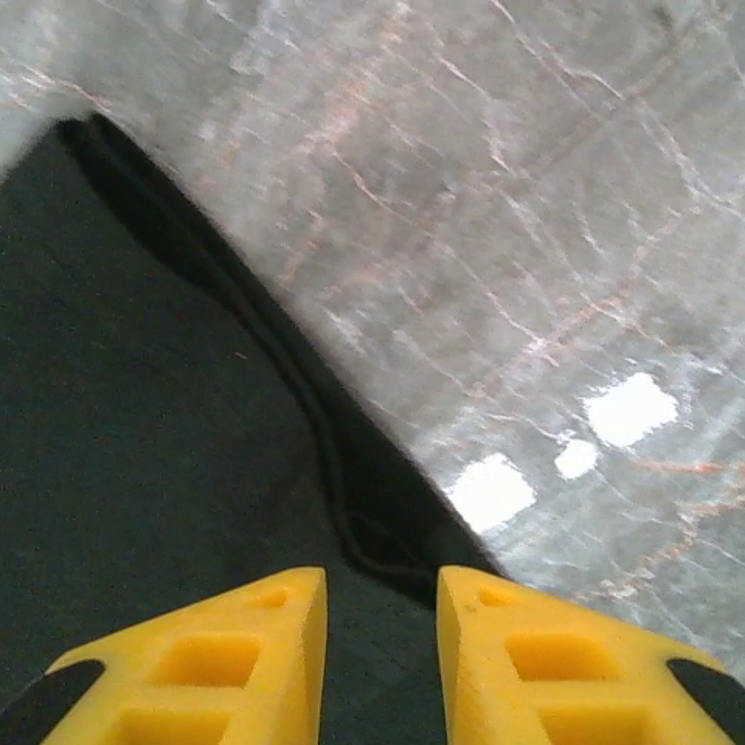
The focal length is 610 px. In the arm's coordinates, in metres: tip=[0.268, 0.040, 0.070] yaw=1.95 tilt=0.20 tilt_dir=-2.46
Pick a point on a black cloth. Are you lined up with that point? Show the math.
Black cloth: pixel (103, 457)
Spot straight below the gripper: (396, 452)
Offset right in the picture ≈ -0.072 m
Offset up in the picture ≈ -0.002 m
Picture right, in the arm's axes = (cos(yaw), sin(yaw)) = (cos(1.95), sin(1.95)) = (-0.370, 0.929)
Picture up, in the arm's axes = (-sin(yaw), cos(yaw)) = (-0.929, -0.370)
Move = offset right × picture right + offset up × picture up = -0.072 × (-0.370, 0.929) + (-0.002) × (-0.929, -0.370) = (0.028, -0.066) m
New position = tip + move = (0.268, 0.040) + (0.028, -0.066) = (0.296, -0.026) m
Distance to move = √(0.028² + (-0.066)²) = 0.072 m
Lined up (within 0.02 m)? 0.072 ≥ 0.02, so no
